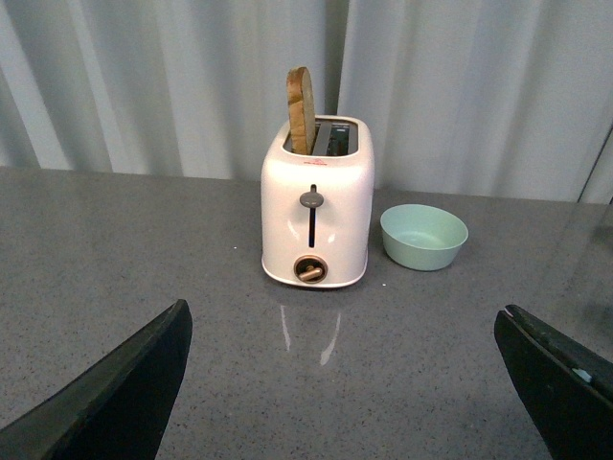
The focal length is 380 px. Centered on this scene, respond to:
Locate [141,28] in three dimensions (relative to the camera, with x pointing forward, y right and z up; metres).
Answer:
(0.638, -0.278, 0.349)

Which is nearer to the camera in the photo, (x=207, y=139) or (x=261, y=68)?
(x=261, y=68)

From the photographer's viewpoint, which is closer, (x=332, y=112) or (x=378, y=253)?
(x=378, y=253)

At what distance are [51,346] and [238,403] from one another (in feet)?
0.702

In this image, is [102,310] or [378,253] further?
[378,253]

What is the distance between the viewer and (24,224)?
0.608 metres

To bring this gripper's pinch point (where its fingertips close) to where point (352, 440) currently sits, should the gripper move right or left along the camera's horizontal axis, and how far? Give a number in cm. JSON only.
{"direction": "right", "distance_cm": 3.0}

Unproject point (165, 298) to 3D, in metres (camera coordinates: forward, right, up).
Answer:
(0.461, -0.170, -0.076)

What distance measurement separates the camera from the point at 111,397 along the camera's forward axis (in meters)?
0.067

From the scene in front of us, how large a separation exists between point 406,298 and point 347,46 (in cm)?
39.5

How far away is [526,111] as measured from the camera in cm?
64.1

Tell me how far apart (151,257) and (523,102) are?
64.2cm

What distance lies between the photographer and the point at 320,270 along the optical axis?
0.432 meters

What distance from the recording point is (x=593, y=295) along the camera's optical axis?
19.05 inches

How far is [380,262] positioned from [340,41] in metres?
0.361

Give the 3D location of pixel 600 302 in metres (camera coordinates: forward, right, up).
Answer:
(0.471, 0.366, -0.083)

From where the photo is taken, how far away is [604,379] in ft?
0.230

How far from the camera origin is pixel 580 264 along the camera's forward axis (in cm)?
54.2

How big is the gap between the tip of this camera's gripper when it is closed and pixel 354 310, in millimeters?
359

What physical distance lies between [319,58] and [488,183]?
0.388m

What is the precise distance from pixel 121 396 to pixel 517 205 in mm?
773

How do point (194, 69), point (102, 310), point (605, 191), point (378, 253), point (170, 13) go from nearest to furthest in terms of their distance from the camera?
point (102, 310) < point (378, 253) < point (170, 13) < point (194, 69) < point (605, 191)

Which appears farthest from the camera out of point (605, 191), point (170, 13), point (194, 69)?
point (605, 191)

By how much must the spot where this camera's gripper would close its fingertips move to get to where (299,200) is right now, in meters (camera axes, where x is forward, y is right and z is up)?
(0.300, -0.016, 0.058)

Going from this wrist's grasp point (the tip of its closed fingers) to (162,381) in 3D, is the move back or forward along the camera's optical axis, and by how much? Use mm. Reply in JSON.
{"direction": "back", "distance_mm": 17}

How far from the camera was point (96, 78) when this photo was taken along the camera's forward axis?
65.9 centimetres

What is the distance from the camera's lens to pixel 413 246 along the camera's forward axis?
0.487 metres
